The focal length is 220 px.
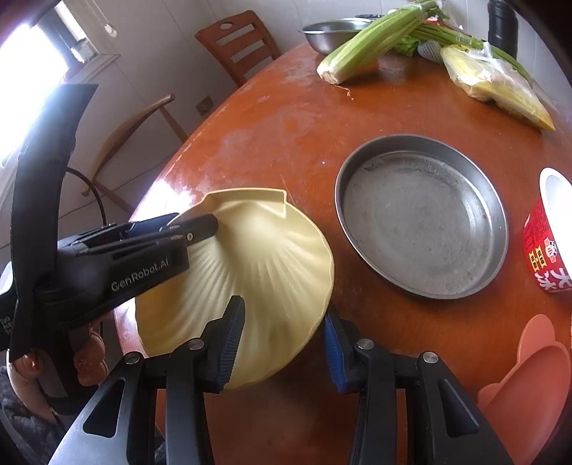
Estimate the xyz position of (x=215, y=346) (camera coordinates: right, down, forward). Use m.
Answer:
(-0.027, 0.041, 0.080)

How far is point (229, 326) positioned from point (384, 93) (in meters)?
0.30

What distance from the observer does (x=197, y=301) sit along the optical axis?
14.8cm

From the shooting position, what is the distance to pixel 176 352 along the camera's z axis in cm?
7.2

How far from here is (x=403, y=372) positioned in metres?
0.07

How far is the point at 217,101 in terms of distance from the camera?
100.3 centimetres

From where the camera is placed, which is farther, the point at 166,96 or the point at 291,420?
the point at 166,96

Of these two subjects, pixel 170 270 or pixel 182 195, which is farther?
pixel 182 195

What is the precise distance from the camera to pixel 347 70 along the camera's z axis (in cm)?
21.6

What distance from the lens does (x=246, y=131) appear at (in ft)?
0.80

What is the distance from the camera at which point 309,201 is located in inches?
6.82

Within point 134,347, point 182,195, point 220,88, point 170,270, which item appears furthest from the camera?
point 220,88

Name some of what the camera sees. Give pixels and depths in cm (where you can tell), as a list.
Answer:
- yellow shell-shaped plate [261,258]: 14.7 cm
- red-and-white bowl [547,250]
- pink plate [529,386]
- round metal pan [422,215]: 13.9 cm

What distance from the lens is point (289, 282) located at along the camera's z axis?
131mm

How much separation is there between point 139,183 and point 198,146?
71.2cm

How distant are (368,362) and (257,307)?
0.265 ft

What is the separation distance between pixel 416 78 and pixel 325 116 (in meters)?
0.20

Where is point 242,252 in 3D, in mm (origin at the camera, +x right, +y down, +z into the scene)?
(-28, 5, 154)
